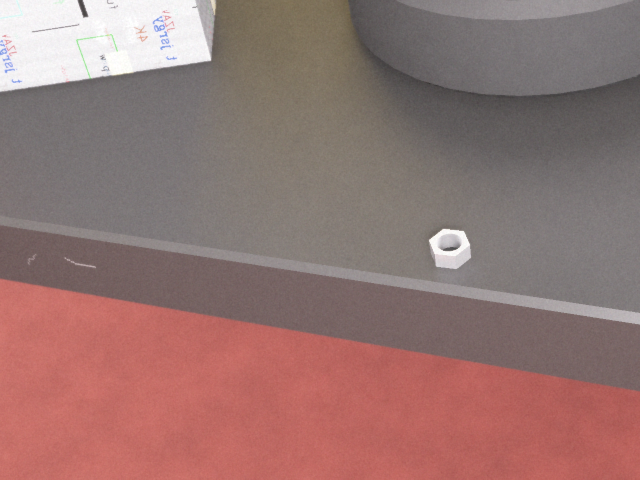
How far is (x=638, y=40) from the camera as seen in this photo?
1.091 feet

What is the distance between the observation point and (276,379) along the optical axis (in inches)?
48.19

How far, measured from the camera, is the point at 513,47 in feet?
1.086

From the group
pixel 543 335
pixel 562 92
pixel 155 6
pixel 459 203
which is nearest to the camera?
pixel 543 335

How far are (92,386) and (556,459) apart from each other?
0.512 meters

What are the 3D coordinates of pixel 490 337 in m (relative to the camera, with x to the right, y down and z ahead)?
(0.046, 0.026, 0.302)

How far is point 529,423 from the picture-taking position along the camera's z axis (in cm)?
113.0

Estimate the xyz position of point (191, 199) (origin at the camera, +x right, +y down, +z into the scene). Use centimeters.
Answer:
(-3.8, -1.2, 33.8)

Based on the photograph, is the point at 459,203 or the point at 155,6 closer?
the point at 459,203

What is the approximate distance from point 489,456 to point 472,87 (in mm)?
815

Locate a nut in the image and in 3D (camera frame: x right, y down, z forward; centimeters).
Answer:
[450,241], at (3.5, 0.0, 30.4)

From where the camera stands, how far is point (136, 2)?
37.3 cm

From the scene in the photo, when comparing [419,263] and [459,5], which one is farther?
[459,5]

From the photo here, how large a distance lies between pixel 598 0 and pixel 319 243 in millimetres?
106

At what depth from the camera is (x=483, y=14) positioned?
12.89 inches

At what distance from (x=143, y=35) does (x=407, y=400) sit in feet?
2.760

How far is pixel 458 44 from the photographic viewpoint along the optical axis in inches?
13.28

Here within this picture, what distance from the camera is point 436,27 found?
13.28 inches
